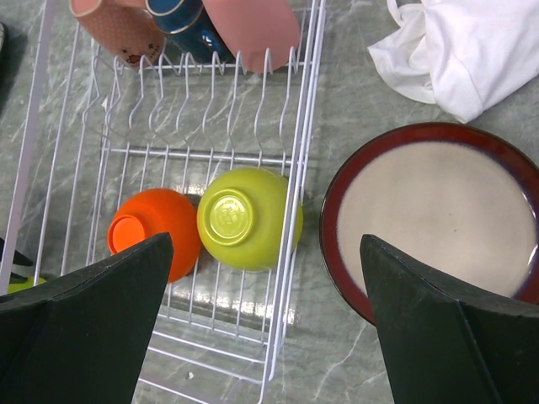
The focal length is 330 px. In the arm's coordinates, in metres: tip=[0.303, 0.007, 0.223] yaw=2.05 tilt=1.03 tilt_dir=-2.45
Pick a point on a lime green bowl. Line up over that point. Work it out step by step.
Lime green bowl: pixel (240, 214)
Going straight down, the gripper lands at: (338, 240)
Offset right in the picture ≈ -0.075 m
Offset up in the picture ≈ 0.023 m
Picture right, in the arm's axes = (cos(yaw), sin(yaw)) = (cos(2.05), sin(2.05)) = (-0.461, 0.887)
Picture up, in the arm's axes = (-sin(yaw), cos(yaw)) = (-0.887, -0.461)
Move = offset right * picture right + offset up * picture up = -0.075 * (-0.461, 0.887) + 0.023 * (-0.887, -0.461) = (0.014, -0.077) m
New position = tip + move = (0.303, 0.007) + (0.014, -0.077) = (0.317, -0.070) m
Distance to move = sqrt(0.014^2 + (-0.077)^2) = 0.078 m
Lined up already (within 0.02 m)? 0.078 >= 0.02, so no
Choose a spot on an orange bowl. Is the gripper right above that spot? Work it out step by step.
Orange bowl: pixel (156, 210)
Going straight down, the gripper lands at: (338, 240)
Offset right in the picture ≈ -0.180 m
Offset up in the picture ≈ 0.029 m
Picture right, in the arm's axes = (cos(yaw), sin(yaw)) = (cos(2.05), sin(2.05)) = (-0.461, 0.887)
Picture up, in the arm's axes = (-sin(yaw), cos(yaw)) = (-0.887, -0.461)
Move = offset right * picture right + offset up * picture up = -0.180 * (-0.461, 0.887) + 0.029 * (-0.887, -0.461) = (0.057, -0.173) m
New position = tip + move = (0.303, 0.007) + (0.057, -0.173) = (0.360, -0.166) m
Distance to move = sqrt(0.057^2 + (-0.173)^2) = 0.182 m
Lined up (within 0.02 m)? 0.182 >= 0.02, so no
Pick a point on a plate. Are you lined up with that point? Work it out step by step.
Plate: pixel (446, 191)
Going straight down, the gripper lands at: (338, 240)
Offset right in the picture ≈ 0.103 m
Offset up in the picture ≈ 0.046 m
Picture right, in the arm's axes = (cos(yaw), sin(yaw)) = (cos(2.05), sin(2.05)) = (-0.461, 0.887)
Picture up, in the arm's axes = (-sin(yaw), cos(yaw)) = (-0.887, -0.461)
Move = offset right * picture right + offset up * picture up = 0.103 * (-0.461, 0.887) + 0.046 * (-0.887, -0.461) = (-0.088, 0.070) m
New position = tip + move = (0.303, 0.007) + (-0.088, 0.070) = (0.215, 0.077) m
Distance to move = sqrt((-0.088)^2 + 0.070^2) = 0.112 m
Lined up (within 0.02 m)? 0.112 >= 0.02, so no
